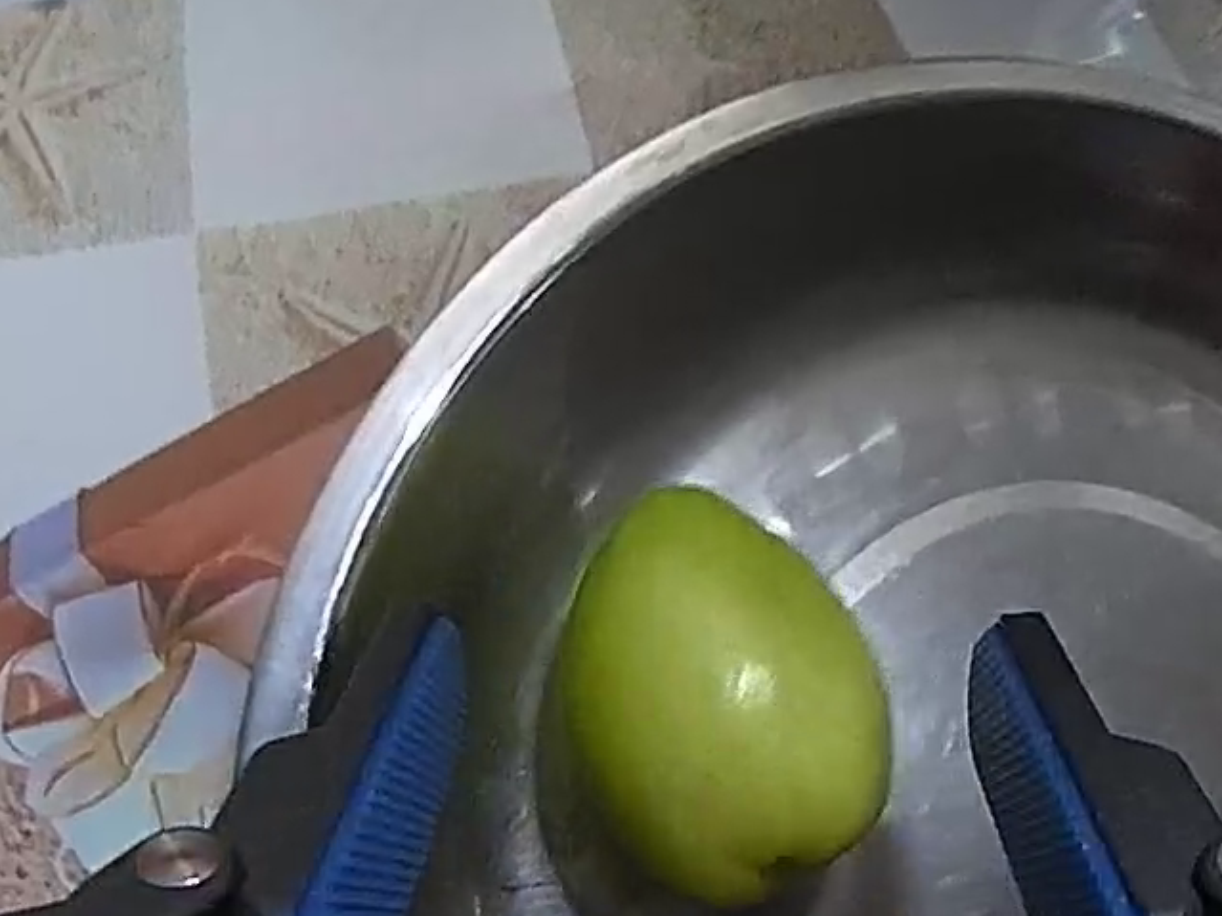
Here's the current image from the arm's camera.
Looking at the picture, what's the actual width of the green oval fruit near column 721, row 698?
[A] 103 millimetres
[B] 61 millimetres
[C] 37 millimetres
C

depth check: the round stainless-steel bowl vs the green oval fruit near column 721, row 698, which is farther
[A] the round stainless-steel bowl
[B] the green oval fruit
A

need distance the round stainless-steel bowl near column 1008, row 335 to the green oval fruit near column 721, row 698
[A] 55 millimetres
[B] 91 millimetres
B

